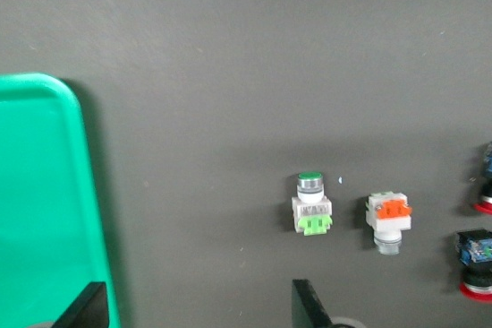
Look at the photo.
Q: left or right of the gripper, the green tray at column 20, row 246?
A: left
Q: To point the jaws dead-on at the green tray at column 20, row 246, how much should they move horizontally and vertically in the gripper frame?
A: 22.3cm to the left / 4.0cm down
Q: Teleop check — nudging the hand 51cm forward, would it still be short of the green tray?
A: no
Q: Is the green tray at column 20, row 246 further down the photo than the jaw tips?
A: no
